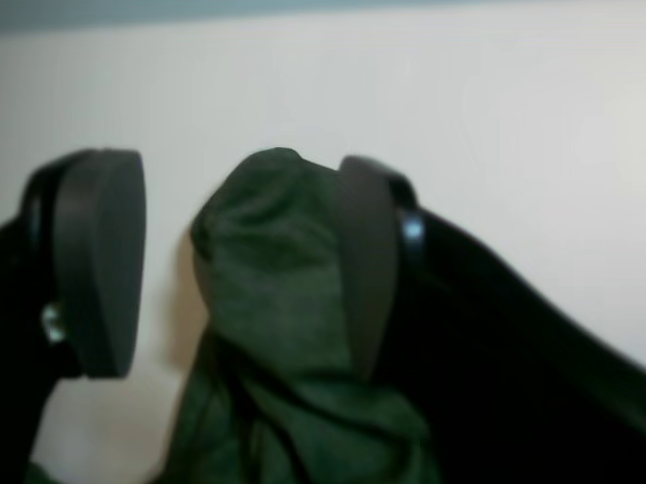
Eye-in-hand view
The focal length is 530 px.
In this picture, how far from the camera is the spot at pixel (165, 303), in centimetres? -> 26.6 centimetres.
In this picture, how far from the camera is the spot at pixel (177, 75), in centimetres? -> 32.3 centimetres.
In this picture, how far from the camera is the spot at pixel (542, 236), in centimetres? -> 23.4 centimetres.
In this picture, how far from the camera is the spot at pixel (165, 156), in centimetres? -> 30.2 centimetres.
